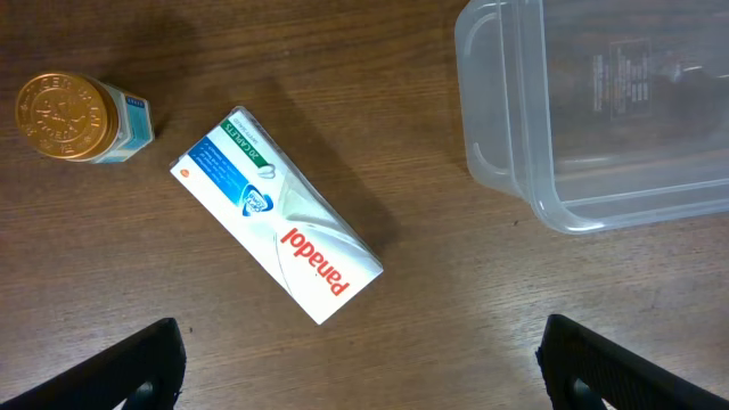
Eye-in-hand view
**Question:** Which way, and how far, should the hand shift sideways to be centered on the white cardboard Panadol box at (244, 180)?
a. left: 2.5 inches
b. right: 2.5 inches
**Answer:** a

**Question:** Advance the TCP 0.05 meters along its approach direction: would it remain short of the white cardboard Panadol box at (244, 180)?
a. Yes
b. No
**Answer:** a

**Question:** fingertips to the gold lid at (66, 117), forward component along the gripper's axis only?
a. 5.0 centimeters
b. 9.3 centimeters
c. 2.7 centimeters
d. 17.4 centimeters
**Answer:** b

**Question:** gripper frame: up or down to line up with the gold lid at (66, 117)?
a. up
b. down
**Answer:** a

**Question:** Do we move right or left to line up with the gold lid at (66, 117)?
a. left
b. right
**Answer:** a

